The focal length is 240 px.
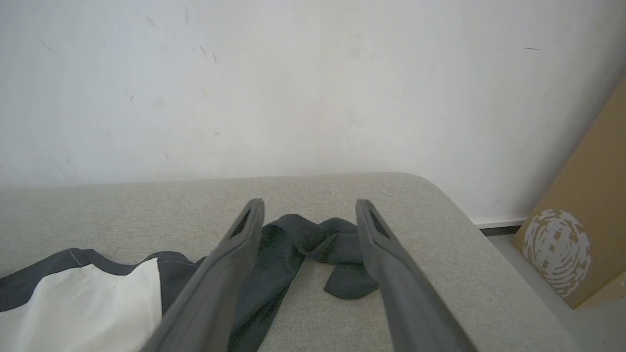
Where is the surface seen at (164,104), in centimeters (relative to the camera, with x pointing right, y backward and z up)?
(-29.5, -48.3, 14.4)

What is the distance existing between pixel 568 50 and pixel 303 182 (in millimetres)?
619

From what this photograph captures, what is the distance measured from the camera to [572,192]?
0.57 metres

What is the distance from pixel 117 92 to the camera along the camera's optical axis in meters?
0.46

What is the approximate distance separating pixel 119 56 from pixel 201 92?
0.15 m

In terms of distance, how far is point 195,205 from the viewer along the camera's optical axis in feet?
1.24

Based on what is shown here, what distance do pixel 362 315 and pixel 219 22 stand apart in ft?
1.60

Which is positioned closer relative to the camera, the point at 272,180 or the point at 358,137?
the point at 272,180

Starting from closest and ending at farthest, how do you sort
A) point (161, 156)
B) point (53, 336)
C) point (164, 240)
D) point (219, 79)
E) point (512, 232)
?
point (53, 336) → point (164, 240) → point (219, 79) → point (161, 156) → point (512, 232)

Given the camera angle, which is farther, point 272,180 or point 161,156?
point 161,156

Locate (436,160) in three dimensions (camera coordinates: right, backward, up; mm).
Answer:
(320, -608, 38)

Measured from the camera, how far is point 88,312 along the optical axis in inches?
8.87

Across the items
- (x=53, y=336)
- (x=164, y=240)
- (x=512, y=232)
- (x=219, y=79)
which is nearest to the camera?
(x=53, y=336)

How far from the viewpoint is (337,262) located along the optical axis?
27.4cm

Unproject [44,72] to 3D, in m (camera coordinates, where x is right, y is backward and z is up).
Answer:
(-0.504, -0.429, 0.196)

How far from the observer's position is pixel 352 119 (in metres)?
0.53

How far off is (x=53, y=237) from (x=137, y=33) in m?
0.35

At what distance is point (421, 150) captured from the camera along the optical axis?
23.17 inches

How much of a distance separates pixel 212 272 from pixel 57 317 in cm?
28.4

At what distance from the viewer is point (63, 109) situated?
471mm

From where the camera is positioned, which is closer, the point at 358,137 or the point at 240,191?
the point at 240,191

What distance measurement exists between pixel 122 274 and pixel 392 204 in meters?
0.37

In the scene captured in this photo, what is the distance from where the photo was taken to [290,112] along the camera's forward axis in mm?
512
